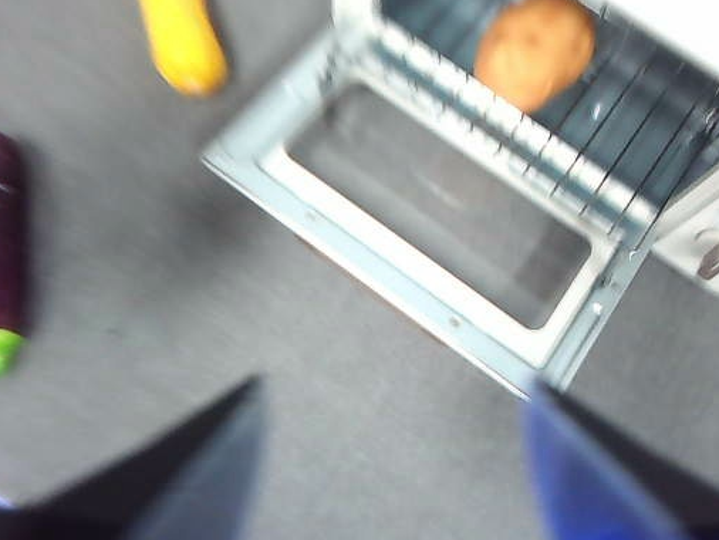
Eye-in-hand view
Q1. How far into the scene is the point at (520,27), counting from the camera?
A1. 38.7 centimetres

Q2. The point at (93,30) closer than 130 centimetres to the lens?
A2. yes

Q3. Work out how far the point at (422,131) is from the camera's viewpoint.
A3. 52.4 centimetres

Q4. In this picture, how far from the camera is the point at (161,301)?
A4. 46.8 centimetres

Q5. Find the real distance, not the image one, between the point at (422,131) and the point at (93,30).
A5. 27.5 centimetres

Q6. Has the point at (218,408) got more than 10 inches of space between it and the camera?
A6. no

